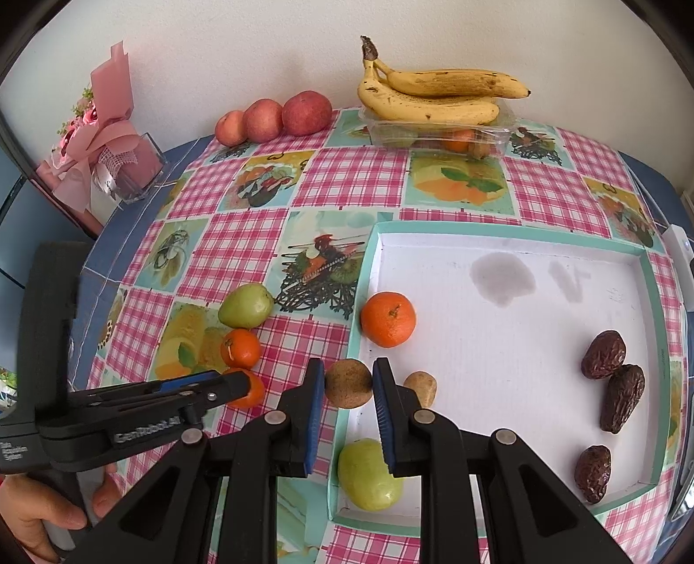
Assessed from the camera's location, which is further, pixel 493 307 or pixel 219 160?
pixel 219 160

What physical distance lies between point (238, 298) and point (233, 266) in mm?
79

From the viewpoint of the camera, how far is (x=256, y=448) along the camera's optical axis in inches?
2.37

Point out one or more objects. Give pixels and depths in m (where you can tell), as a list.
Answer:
- round brown fruit (349, 386): 0.117 m
- green fruit (369, 475): 0.130 m
- white tray (502, 229): 0.197 m
- pink gift bouquet (107, 143)
- small brown fruit (420, 386)
- tangerine (387, 319): 0.176 m

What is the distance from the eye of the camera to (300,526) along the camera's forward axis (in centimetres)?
14.3

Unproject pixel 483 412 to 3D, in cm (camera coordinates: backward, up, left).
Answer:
(-15.9, -9.1, -9.7)

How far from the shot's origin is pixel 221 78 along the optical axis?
376 millimetres

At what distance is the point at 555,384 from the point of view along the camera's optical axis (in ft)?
0.497

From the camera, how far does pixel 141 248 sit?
35.8 cm

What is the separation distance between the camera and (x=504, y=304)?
191 millimetres

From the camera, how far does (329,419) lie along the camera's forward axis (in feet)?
0.609

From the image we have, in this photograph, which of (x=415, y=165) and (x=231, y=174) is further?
(x=231, y=174)

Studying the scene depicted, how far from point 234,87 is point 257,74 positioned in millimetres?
64

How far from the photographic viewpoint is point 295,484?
163 mm

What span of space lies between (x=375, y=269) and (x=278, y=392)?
0.129m

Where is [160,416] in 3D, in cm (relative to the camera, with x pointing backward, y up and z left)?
(-8.8, -5.8, 8.2)

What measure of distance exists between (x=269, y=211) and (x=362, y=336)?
0.639 feet

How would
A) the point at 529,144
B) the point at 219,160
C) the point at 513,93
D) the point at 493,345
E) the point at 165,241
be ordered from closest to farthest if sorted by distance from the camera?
the point at 493,345 → the point at 513,93 → the point at 529,144 → the point at 165,241 → the point at 219,160
